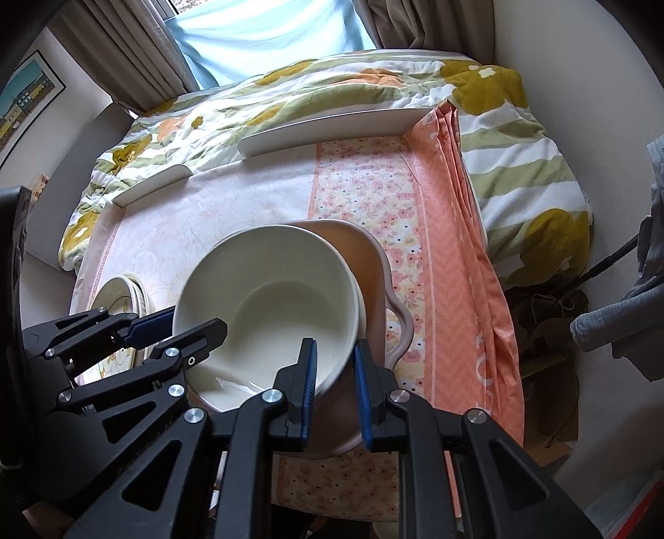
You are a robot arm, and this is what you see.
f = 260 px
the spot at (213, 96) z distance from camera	37 in
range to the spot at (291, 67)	31 in
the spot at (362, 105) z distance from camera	21 in
